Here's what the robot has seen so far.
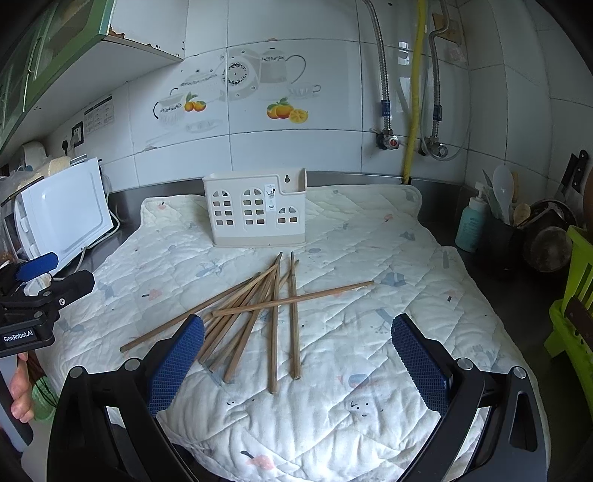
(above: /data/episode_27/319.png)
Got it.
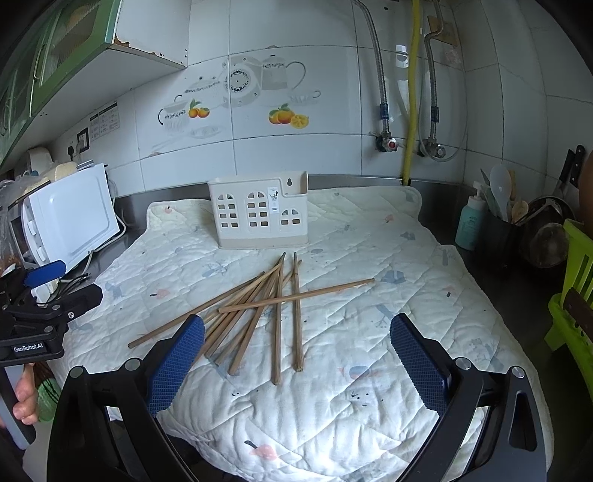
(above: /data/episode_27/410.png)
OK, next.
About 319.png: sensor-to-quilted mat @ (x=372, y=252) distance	424 millimeters.
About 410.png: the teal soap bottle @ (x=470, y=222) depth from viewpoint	416 millimeters.
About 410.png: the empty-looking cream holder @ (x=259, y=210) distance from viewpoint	438 millimeters.
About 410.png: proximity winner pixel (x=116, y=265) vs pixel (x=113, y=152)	Pixel (x=116, y=265).
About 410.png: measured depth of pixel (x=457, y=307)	272 millimeters.
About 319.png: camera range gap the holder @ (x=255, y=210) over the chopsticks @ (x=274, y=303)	134 millimeters.
